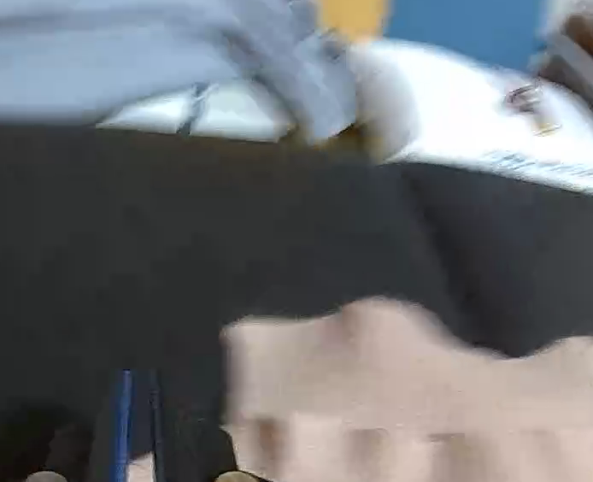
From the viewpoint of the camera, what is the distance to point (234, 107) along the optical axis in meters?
0.567

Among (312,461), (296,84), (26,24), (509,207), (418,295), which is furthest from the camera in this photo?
(296,84)

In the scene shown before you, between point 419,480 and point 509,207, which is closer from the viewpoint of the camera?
point 419,480

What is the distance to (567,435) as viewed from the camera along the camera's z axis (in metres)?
0.210

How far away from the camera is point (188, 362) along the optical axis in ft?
0.638

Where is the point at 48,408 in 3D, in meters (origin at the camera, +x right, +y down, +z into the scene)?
(-0.084, 0.060, 0.161)

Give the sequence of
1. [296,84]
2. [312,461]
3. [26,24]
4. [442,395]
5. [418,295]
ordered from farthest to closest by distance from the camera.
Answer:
[296,84] > [26,24] > [418,295] > [442,395] > [312,461]

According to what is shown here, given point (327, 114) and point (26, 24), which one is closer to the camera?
point (26, 24)

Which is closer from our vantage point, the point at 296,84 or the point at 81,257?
the point at 81,257

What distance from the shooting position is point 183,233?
9.48 inches

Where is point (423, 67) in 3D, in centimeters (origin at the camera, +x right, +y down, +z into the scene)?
(19.6, -24.5, 72.0)

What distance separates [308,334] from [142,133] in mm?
154

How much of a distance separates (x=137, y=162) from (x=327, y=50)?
1.764ft

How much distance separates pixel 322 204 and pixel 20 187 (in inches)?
6.31

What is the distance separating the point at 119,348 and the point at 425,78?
631mm

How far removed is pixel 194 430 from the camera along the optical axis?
0.304 feet

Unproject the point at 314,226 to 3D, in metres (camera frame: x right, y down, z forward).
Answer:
(0.010, -0.008, 0.274)

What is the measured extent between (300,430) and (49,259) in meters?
0.127

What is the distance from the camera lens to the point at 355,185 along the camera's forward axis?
31.2 centimetres

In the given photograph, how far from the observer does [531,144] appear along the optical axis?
2.172ft

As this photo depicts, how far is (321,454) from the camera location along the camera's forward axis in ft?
0.573

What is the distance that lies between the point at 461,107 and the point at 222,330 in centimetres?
57.0

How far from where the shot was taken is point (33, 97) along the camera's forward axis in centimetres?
43.0
